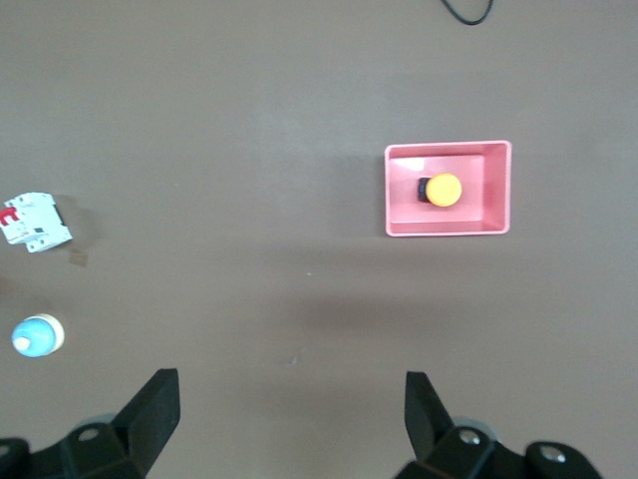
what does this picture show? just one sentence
a robot gripper's two black fingers over a plain grey surface, with a pink tray holding a round yellow button-like thing, a white device with a red switch, and a small blue and white bottle-like object.
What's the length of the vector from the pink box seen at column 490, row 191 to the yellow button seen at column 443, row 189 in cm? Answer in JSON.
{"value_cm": 9.3}
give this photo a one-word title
workspace
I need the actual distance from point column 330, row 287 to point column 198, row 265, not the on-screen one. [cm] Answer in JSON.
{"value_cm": 19.6}
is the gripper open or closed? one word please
open
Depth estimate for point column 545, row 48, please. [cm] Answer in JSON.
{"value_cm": 49.0}
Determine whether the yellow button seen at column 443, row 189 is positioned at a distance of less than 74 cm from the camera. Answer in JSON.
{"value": true}
